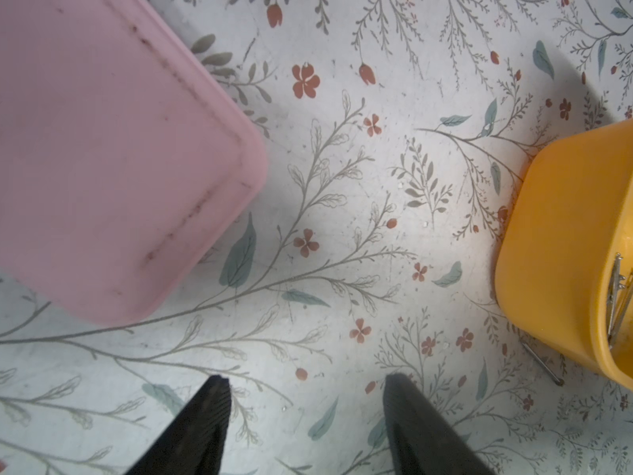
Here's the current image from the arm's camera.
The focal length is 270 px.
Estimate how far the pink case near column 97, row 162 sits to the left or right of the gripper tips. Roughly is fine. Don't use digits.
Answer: Seven centimetres left.
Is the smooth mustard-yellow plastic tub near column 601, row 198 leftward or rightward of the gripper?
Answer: Right.
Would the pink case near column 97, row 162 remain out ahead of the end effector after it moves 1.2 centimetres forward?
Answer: Yep.
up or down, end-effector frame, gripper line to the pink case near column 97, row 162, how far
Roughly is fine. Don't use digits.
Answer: Seven centimetres up.
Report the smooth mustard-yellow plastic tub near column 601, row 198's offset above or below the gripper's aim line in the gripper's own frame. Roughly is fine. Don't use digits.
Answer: Four centimetres up.
